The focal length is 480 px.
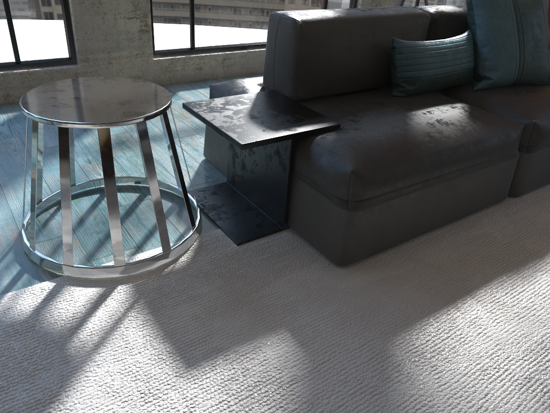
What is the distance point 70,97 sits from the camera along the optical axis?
1.47 meters

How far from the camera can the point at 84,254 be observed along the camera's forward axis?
1583 millimetres

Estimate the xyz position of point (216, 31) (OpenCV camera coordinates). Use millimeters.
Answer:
(-409, -1213, 3316)

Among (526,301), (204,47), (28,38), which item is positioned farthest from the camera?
(204,47)

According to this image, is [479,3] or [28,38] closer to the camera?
[479,3]

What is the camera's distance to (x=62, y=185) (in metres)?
1.39

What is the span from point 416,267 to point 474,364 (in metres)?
0.42

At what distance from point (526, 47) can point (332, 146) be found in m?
1.28

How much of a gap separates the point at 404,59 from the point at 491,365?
1.25 m

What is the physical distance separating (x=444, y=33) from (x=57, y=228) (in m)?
1.91

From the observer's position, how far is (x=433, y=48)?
6.69ft

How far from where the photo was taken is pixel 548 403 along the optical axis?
46.9 inches

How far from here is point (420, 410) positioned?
1143 mm

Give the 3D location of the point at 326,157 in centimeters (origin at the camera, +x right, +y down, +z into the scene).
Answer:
(17, -16, 154)

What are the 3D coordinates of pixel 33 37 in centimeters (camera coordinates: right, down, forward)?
(-136, -95, 269)

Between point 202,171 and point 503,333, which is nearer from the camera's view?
point 503,333

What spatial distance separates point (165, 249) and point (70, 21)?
73.9 inches

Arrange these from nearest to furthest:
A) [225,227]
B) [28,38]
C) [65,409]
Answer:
[65,409]
[225,227]
[28,38]

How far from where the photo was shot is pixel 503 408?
1171 mm

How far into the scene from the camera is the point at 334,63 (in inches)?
75.3

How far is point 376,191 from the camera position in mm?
1514

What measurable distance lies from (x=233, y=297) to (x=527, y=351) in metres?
0.85

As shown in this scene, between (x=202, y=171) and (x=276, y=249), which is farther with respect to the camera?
(x=202, y=171)
